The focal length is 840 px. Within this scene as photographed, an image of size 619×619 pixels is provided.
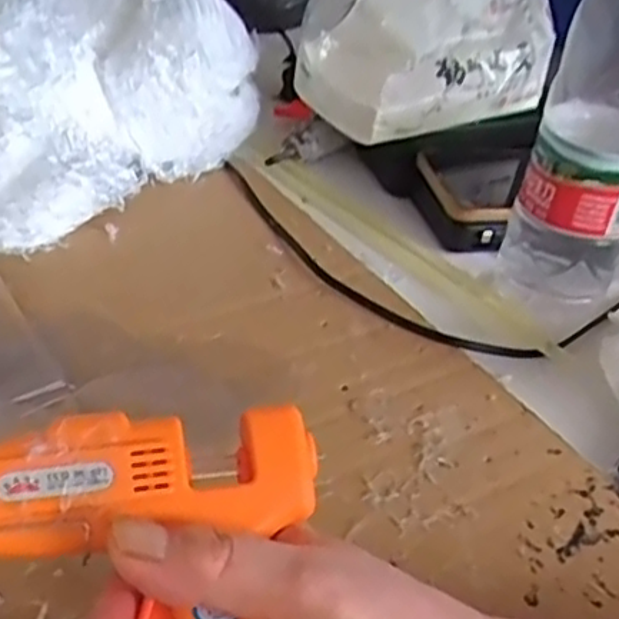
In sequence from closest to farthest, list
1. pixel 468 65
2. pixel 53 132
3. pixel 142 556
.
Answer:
pixel 142 556, pixel 53 132, pixel 468 65

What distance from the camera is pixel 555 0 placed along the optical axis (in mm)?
556

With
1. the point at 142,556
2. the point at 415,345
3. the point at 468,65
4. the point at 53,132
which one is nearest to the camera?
the point at 142,556

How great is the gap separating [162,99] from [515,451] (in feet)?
1.019

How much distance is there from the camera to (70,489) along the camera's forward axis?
0.232 meters

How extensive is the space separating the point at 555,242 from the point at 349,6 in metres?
0.199

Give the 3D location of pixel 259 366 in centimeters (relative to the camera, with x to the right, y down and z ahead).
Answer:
(-2.5, 2.8, 41.3)

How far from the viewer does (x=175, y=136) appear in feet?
1.786

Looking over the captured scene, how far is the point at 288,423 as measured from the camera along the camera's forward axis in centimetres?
25.2

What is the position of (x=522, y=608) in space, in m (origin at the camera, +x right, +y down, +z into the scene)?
(0.081, 0.114, 0.322)

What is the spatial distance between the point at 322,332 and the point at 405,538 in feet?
0.444

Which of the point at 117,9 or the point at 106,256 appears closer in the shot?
the point at 106,256

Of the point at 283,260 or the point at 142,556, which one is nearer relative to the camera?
the point at 142,556

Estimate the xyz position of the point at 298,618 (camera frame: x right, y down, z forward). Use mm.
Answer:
(-3, 81, 218)

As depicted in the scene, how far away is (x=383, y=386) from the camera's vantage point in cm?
41.0

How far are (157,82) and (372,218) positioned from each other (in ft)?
0.534

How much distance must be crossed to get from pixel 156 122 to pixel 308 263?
0.470 ft

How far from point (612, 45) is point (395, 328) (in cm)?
17.6

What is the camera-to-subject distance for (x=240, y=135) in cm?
57.6

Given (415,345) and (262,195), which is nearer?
(415,345)

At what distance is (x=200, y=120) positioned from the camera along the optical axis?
1.792ft

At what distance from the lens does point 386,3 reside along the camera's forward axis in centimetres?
51.9

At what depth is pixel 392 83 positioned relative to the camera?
51.8 centimetres
